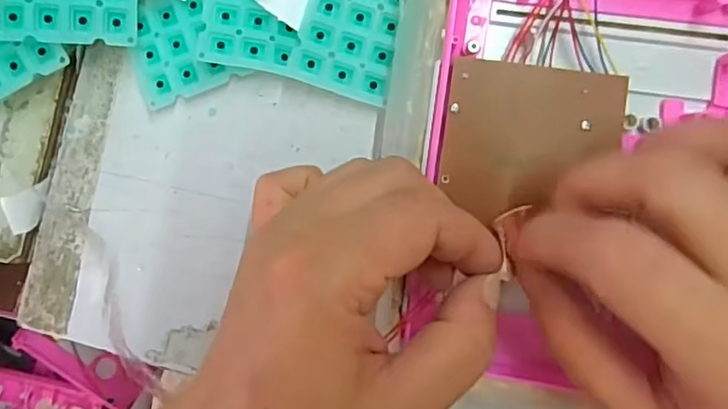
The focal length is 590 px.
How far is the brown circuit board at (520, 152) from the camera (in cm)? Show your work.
Endpoints: (441, 141), (621, 141)
Real size ≈ 7.1 cm
Size in pixels = 621 - 441 = 180 px
Depth = focal length * real size / size in pixels = 590 * 7.1 / 180 = 23.3 cm
